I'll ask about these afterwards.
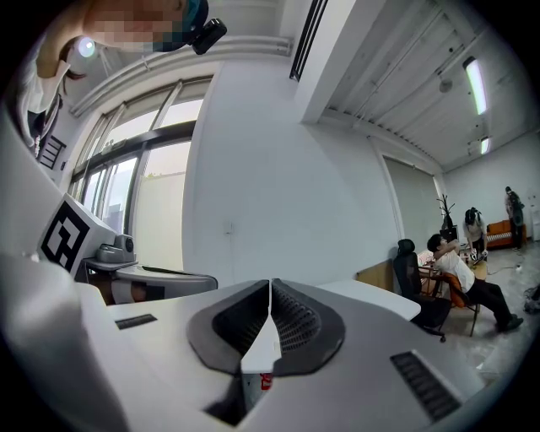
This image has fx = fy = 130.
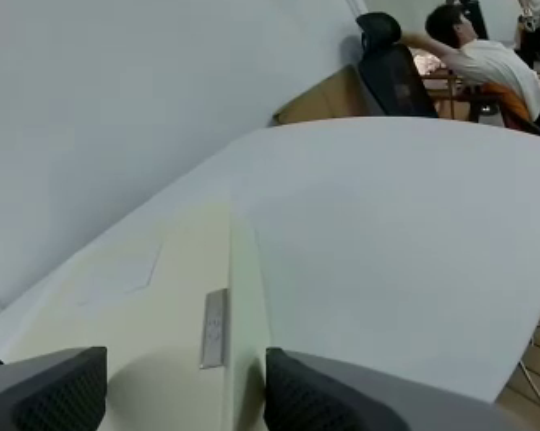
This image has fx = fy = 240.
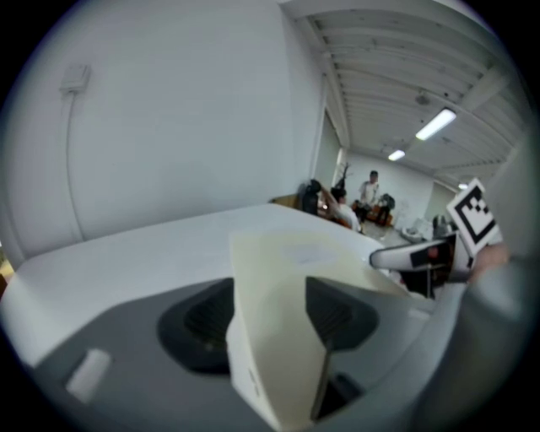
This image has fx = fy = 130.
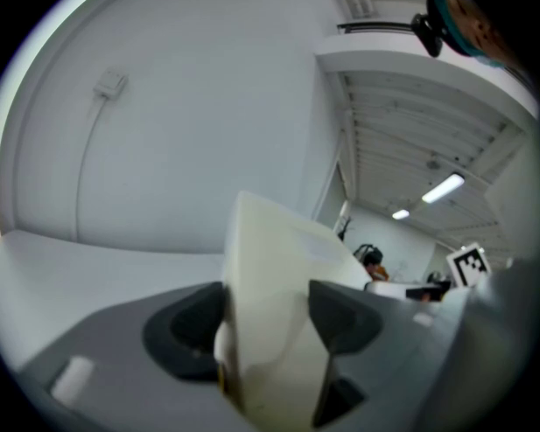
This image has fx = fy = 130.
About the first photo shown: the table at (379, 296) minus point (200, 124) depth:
-60 cm
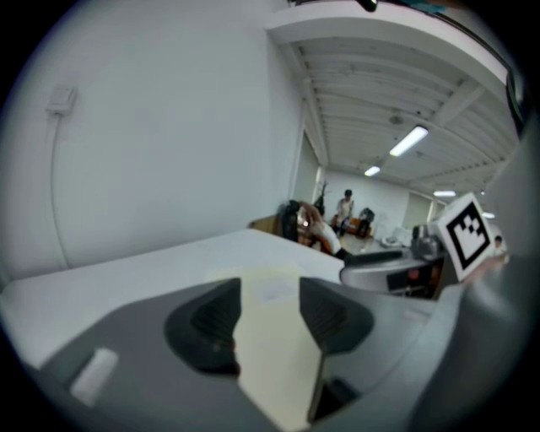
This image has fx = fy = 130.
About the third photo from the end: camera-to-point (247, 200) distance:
78 cm
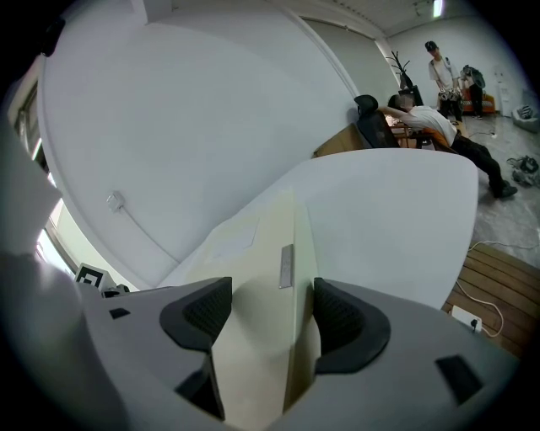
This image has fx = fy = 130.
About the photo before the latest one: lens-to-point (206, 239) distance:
52 cm
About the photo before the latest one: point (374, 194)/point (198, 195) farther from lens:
point (374, 194)
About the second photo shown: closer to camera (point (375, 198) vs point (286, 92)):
point (375, 198)
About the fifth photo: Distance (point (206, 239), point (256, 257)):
24 cm
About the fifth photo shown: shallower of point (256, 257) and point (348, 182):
point (256, 257)
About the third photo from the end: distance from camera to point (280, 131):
71 cm
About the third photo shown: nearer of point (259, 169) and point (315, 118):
point (259, 169)
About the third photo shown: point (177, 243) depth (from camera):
27 cm
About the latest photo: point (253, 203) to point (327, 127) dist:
78 cm
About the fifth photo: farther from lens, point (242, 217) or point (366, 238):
point (366, 238)
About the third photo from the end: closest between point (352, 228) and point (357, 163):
point (357, 163)
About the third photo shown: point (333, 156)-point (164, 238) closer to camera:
point (164, 238)
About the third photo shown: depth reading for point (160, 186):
36 cm
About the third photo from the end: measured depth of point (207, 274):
39 cm
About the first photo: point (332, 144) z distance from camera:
124 cm
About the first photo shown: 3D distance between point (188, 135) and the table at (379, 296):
226 cm
